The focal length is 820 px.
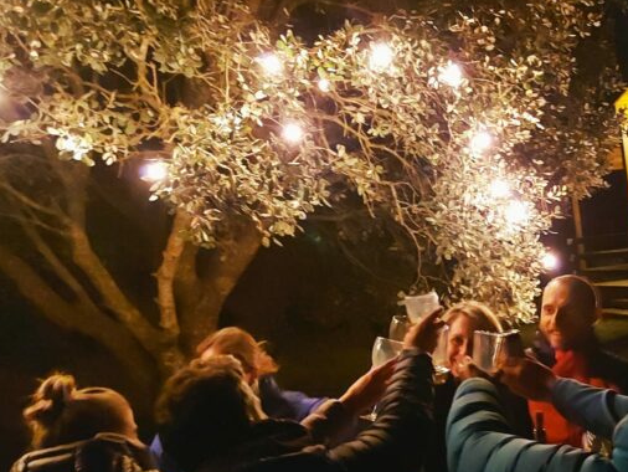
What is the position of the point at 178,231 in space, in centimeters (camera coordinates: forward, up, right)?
(644, 4, -103)

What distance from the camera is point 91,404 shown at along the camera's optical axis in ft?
8.88

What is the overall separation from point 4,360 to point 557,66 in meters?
13.0

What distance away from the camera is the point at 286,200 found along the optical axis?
5.57 m

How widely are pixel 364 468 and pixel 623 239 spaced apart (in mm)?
16814

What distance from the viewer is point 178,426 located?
2329 mm

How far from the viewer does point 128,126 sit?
5546 millimetres

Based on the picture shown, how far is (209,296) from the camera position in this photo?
24.4ft

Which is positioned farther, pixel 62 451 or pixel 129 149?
pixel 129 149

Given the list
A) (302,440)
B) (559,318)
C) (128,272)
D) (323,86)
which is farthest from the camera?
(128,272)

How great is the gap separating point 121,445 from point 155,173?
3.13 m

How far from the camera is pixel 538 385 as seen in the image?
2.69 m

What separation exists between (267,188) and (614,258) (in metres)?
13.1

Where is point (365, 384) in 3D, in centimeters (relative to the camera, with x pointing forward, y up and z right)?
(301, -54, 19)

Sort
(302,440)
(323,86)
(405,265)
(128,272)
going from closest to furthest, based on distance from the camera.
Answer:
(302,440)
(323,86)
(405,265)
(128,272)

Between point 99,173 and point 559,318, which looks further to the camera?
point 99,173

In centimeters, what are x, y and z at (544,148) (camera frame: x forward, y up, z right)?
(660, 73, 191)

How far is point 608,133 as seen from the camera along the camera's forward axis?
7.09m

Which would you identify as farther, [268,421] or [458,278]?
[458,278]

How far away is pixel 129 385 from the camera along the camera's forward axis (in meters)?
12.6

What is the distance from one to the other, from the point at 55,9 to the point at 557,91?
3802 millimetres

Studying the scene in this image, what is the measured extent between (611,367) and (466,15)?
2.96 meters

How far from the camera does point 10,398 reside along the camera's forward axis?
46.2 ft
